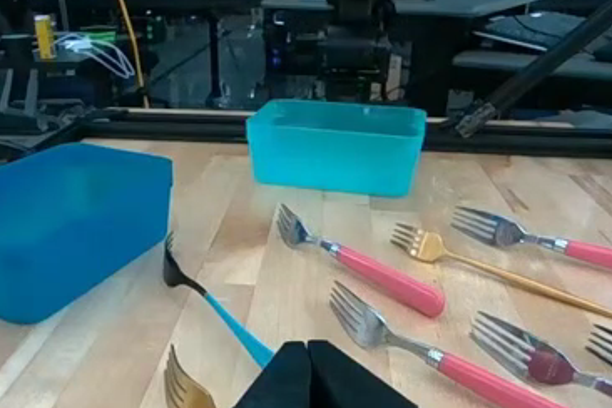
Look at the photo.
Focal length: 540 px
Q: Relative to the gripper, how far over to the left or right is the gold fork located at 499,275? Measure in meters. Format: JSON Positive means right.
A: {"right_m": 0.182}
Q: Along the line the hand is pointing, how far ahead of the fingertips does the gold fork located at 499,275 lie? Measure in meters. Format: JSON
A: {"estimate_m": 0.301}
